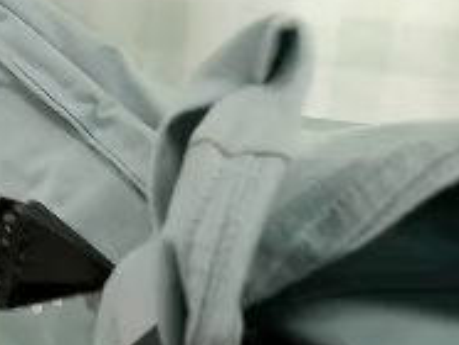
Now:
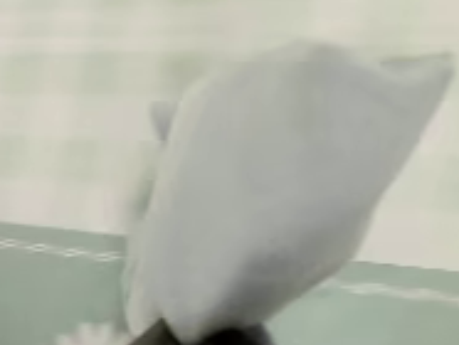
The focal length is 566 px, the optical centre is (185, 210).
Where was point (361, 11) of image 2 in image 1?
out of view
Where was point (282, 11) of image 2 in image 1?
out of view
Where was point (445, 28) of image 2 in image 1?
out of view
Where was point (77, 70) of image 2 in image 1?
out of view
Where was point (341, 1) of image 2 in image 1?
out of view
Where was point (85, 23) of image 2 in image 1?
out of view
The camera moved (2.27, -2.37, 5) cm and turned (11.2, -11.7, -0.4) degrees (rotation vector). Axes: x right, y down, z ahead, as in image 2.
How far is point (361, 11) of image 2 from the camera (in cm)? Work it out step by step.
Same point in image 1: out of view, so can't triangulate
Estimated depth: about 41.0 cm
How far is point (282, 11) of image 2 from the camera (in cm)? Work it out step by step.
Same point in image 1: out of view, so can't triangulate
Estimated depth: about 43.3 cm
